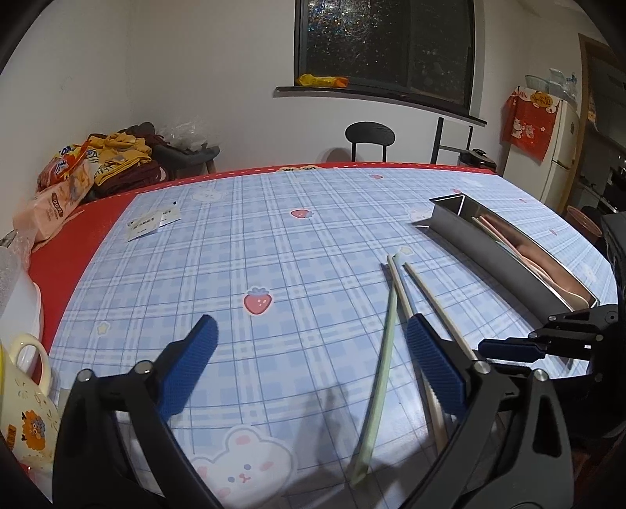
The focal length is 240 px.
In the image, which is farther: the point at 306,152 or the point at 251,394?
the point at 306,152

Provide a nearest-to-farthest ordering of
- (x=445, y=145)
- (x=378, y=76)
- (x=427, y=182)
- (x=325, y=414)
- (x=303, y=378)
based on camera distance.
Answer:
(x=325, y=414) → (x=303, y=378) → (x=427, y=182) → (x=378, y=76) → (x=445, y=145)

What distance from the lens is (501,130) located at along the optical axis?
1390 mm

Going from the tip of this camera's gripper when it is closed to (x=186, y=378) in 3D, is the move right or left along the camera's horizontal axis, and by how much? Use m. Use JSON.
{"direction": "left", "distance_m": 0.048}

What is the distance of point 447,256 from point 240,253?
241 mm

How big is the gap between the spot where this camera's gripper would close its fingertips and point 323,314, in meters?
0.065

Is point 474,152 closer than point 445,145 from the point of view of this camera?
Yes

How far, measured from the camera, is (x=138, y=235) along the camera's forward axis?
27.1 centimetres

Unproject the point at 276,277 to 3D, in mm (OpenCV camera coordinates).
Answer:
(-35, 25, 225)

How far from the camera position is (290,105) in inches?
40.53

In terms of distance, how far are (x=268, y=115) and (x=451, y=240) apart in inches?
42.05

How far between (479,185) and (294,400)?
0.636 meters

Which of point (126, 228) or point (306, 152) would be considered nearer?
point (126, 228)

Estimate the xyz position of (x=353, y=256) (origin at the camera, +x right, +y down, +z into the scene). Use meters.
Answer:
(0.043, 0.006, 0.254)

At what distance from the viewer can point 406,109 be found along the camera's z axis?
117.6cm

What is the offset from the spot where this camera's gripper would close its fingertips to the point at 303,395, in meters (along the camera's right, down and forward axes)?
(-0.006, 0.059, 0.006)

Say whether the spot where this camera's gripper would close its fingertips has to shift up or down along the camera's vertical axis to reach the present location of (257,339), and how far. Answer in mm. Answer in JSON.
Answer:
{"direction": "down", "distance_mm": 32}

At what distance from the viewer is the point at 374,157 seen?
126.5 centimetres

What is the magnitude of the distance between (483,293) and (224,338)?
0.836 feet

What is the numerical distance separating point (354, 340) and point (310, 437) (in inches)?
3.22

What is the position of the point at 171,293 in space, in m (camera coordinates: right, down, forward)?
(-0.136, 0.040, 0.201)

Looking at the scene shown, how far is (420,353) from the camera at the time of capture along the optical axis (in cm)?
9.4

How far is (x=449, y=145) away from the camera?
4.538 feet

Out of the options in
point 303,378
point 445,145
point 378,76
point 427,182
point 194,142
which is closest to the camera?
point 303,378

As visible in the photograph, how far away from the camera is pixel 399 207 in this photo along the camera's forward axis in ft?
1.163

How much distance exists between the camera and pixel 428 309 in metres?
0.196

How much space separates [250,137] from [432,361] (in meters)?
1.209
